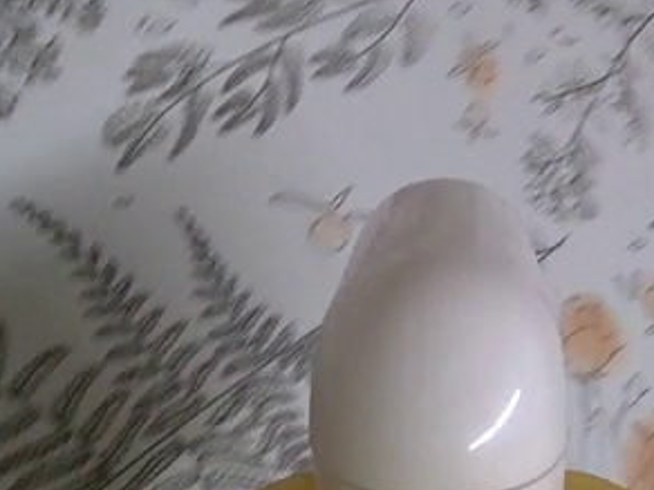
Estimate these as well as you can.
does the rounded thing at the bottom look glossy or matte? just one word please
glossy
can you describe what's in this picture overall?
a smooth, rounded white object pokes up from the bottom of the view, with a bit of yellow on either side of its lower end. behind it is a pale surface printed with grey leaves and stems and some orange blooms.
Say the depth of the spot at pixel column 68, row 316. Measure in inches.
6.1
